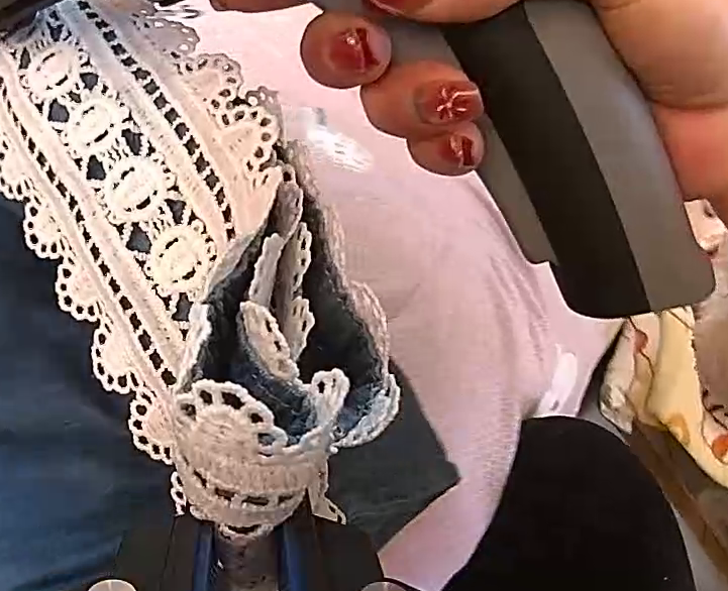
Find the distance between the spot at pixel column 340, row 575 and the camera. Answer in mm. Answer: 84 millimetres
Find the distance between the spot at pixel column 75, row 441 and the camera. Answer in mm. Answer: 157 millimetres
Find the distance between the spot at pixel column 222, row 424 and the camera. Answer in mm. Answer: 91 millimetres
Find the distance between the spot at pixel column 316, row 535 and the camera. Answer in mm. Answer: 94 millimetres
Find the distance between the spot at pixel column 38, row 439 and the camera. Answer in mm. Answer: 150 millimetres
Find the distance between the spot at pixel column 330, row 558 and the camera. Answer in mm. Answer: 88 millimetres
